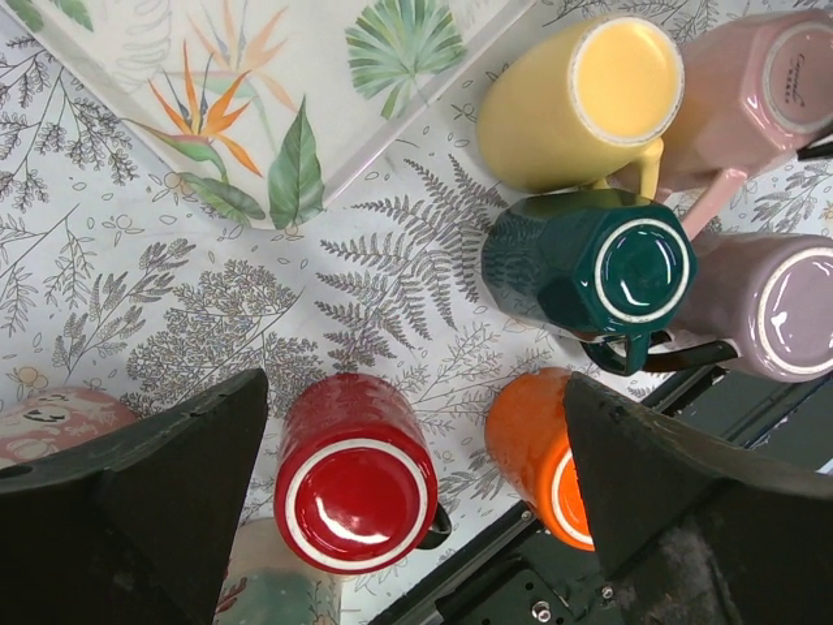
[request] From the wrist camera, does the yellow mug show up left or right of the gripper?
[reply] right
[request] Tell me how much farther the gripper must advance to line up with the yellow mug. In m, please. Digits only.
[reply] 0.132
